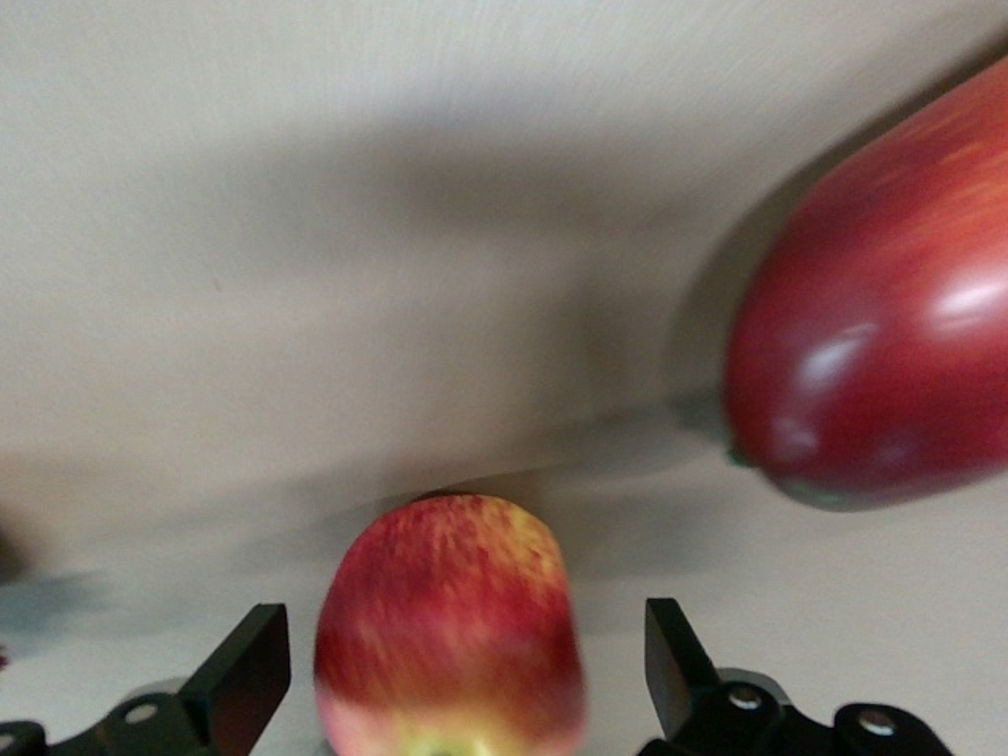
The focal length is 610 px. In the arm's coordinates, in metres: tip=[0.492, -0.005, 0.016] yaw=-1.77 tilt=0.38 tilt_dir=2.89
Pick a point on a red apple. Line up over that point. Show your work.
Red apple: pixel (446, 641)
Where the gripper would land: (476, 550)
Offset right in the picture ≈ -0.002 m
Offset up in the picture ≈ 0.023 m (as if seen from straight overhead; perspective puts the point's pixel below the landing spot)
Picture right, in the arm's axes = (cos(yaw), sin(yaw)) = (cos(-1.77), sin(-1.77)) = (-0.198, -0.980)
Picture up, in the arm's axes = (-sin(yaw), cos(yaw)) = (0.980, -0.198)
Move = offset right × picture right + offset up × picture up = -0.002 × (-0.198, -0.980) + 0.023 × (0.980, -0.198) = (0.023, -0.003) m
New position = tip + move = (0.492, -0.005) + (0.023, -0.003) = (0.515, -0.008) m
Distance to move = √(0.023² + (-0.003)²) = 0.023 m
Already lined up (within 0.02 m)? 0.023 ≥ 0.02, so no
